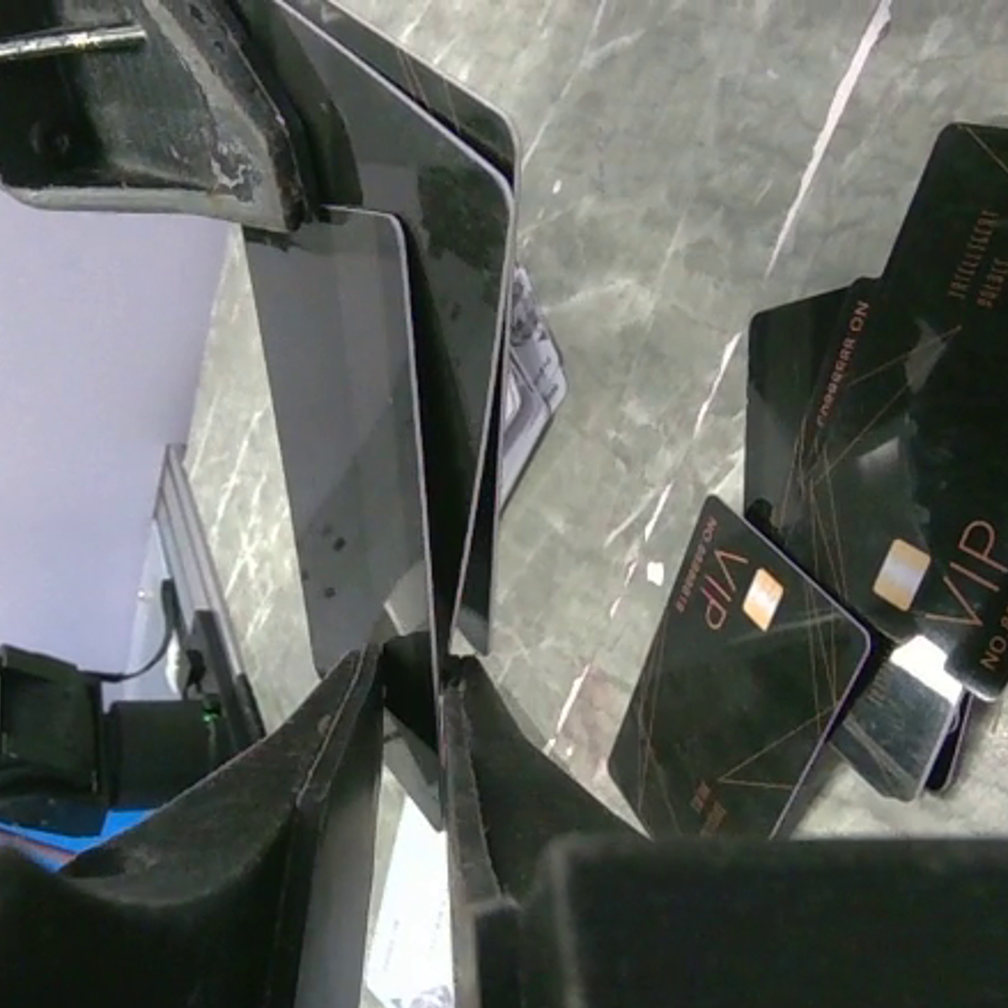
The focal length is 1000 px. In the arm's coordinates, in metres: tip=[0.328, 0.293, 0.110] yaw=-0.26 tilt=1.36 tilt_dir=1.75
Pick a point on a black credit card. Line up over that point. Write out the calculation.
Black credit card: pixel (756, 660)
Where the gripper would land: (838, 690)
Gap right in the picture ≈ -0.022 m
Gap up in the picture ≈ 0.008 m
Picture right, in the arm's axes = (cos(yaw), sin(yaw)) = (cos(-0.26), sin(-0.26)) = (0.966, -0.257)
Picture up, in the arm's axes = (-sin(yaw), cos(yaw)) = (0.257, 0.966)
Move = gap right × picture right + gap up × picture up = -0.022 × (0.966, -0.257) + 0.008 × (0.257, 0.966) = (-0.019, 0.013) m
Target = tip + move = (0.328, 0.293) + (-0.019, 0.013) = (0.309, 0.306) m
Distance to move = √((-0.019)² + 0.013²) = 0.023 m
Lined up to begin with (within 0.02 m)? 0.023 ≥ 0.02, so no
